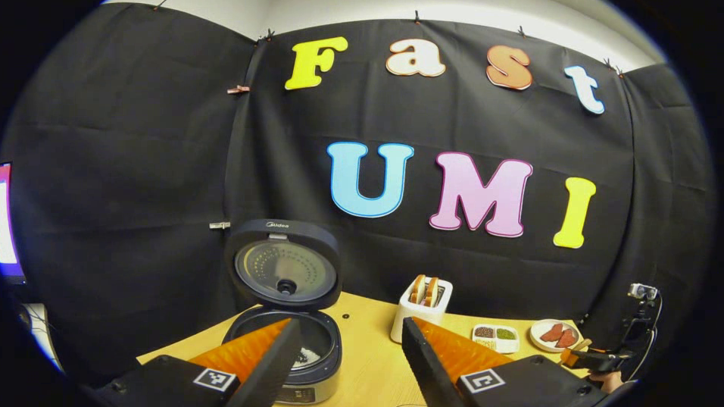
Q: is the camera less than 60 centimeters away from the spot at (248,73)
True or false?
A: false
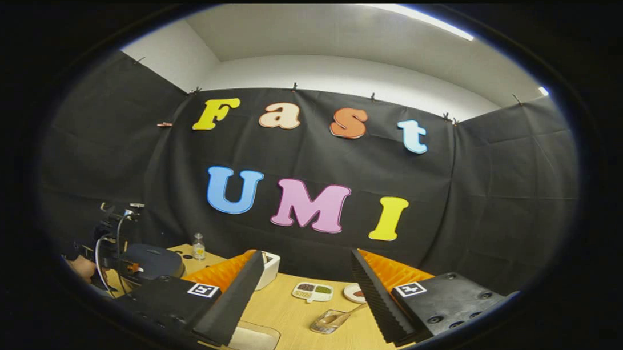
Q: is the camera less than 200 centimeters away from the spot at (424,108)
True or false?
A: true
